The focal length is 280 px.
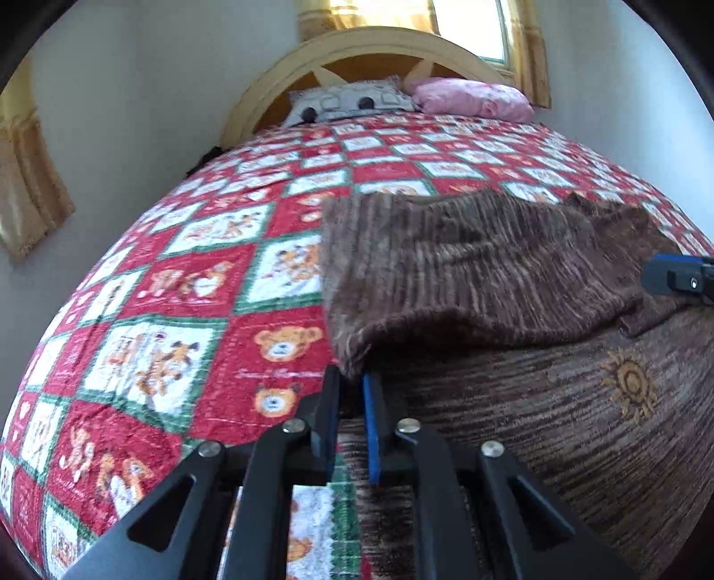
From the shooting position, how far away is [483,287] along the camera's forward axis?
15.2cm

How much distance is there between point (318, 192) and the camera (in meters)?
0.313

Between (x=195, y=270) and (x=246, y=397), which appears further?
(x=195, y=270)

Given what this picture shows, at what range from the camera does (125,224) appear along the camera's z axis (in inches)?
41.47

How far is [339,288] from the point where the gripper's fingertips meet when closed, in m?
0.056

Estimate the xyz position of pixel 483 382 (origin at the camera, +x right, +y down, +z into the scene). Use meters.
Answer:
(0.065, 0.038, 0.117)

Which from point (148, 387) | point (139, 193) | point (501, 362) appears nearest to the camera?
point (501, 362)

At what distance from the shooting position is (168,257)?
10.72 inches

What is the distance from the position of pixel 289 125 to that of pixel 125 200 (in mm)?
984

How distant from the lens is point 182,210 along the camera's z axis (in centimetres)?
39.9

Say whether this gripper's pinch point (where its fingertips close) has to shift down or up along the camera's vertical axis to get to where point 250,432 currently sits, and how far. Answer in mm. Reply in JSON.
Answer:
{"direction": "down", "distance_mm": 29}

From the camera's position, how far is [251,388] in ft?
0.454

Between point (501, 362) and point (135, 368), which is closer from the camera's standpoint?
point (501, 362)

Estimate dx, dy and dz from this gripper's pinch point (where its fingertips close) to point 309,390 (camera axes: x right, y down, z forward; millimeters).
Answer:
(-20, 10, 3)

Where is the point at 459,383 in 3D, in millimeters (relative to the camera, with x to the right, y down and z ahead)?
(53, 38, 119)

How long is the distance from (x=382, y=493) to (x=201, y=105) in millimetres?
1920

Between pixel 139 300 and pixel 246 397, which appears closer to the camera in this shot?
pixel 246 397

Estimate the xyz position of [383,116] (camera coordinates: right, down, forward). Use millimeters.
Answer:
(139, -758, 909)

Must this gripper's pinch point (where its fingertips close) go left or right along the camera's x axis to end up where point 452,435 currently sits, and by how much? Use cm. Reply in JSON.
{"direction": "right", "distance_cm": 4.5}

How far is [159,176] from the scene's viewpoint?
1310mm

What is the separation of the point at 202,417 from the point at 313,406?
3.34 inches

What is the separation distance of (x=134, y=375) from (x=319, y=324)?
14.7 centimetres

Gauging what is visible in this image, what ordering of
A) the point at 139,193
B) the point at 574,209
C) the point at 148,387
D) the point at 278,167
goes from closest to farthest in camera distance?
the point at 148,387 → the point at 574,209 → the point at 278,167 → the point at 139,193

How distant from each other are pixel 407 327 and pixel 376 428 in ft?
0.189

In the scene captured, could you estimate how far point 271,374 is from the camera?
14.4cm

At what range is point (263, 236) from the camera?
0.859ft

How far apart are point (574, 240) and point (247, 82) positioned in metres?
1.733
